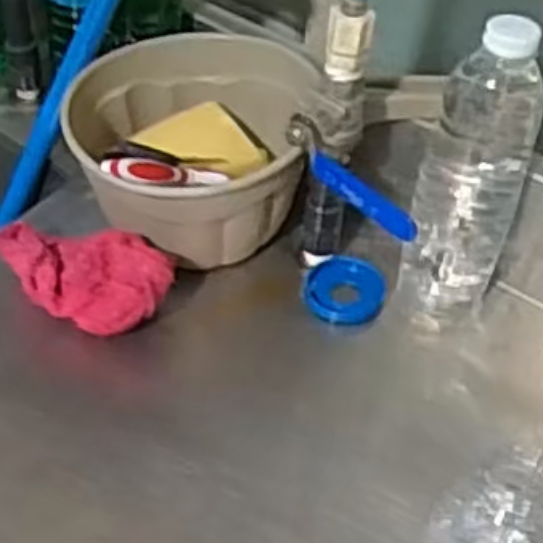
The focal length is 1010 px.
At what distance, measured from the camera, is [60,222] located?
75.2 centimetres

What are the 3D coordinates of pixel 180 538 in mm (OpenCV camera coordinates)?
(-55, 163, 604)

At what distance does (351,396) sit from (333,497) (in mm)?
78

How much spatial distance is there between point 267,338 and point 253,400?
0.054 metres

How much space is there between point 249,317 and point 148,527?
0.186 meters

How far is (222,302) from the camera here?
735 millimetres

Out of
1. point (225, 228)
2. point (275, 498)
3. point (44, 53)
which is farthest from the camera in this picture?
point (44, 53)

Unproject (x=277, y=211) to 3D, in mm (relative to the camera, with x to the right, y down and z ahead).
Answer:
(3, -42, 722)

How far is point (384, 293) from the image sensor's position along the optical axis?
2.432 ft

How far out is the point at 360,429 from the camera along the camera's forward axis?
2.223ft

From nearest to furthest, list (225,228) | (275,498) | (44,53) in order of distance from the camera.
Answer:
(275,498)
(225,228)
(44,53)

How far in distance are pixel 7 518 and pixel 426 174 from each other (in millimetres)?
347

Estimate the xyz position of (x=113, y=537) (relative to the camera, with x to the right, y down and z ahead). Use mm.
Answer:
(-95, 161, 597)

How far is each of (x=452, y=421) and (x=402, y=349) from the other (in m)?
0.063

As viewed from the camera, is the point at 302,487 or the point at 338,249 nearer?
the point at 302,487

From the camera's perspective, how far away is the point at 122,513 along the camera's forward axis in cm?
60.8

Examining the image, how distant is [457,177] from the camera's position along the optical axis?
2.221 ft

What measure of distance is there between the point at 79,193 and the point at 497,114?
313 millimetres

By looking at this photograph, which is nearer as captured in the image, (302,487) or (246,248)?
(302,487)

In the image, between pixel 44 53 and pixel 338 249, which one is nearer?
pixel 338 249

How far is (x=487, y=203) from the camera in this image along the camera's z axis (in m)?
0.684

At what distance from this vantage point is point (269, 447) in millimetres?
663

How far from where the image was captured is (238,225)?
0.706m
